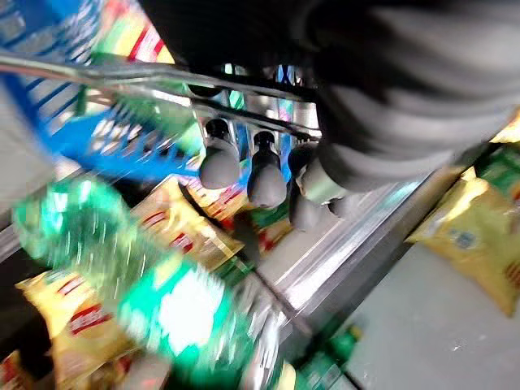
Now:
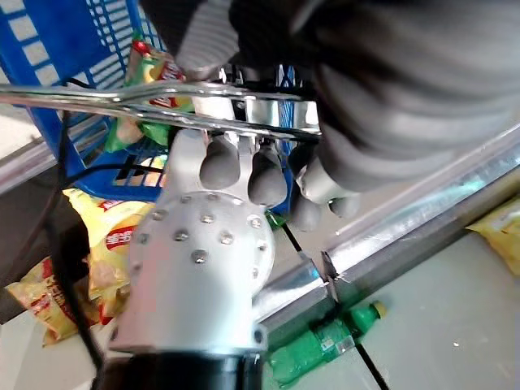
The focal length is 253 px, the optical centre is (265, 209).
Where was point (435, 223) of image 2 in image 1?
[371, 243]
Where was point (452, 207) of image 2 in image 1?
[380, 227]
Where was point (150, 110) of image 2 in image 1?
moved
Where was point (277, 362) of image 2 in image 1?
out of view
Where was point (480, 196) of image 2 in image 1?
[401, 213]
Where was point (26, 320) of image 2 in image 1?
out of view
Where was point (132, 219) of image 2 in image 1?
[95, 298]
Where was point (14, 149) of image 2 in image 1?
out of view
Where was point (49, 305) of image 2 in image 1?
out of view
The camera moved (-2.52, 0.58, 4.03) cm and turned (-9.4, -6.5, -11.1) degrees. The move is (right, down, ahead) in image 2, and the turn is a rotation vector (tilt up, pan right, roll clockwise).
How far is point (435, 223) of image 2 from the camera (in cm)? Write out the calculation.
Same point in image 1: (371, 243)
Lens distortion: small
With the camera's turn undone = (371, 243) rotated by (9.4, 6.5, 11.1) degrees = (399, 226)
Disparity in x = 399 - 435 = -36 px
Pixels from centre = 399 - 265 = 134 px
Depth = (focal length * move right - pixels from centre * move ahead) / disparity = (253 * (-2.52) - 134 * 4.03) / (-36) = (-637.56 - 540.02) / (-36) = -1177.58 / (-36) = 32.7 cm
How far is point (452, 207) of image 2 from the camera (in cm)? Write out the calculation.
Same point in image 1: (380, 227)
Lens distortion: small
With the camera's turn undone = (380, 227) rotated by (9.4, 6.5, 11.1) degrees = (414, 211)
Disparity in x = 414 - 452 = -38 px
Pixels from centre = 414 - 265 = 149 px
Depth = (focal length * move right - pixels from centre * move ahead) / disparity = (253 * (-2.52) - 149 * 4.03) / (-38) = (-637.56 - 600.47) / (-38) = -1238.03 / (-38) = 32.6 cm
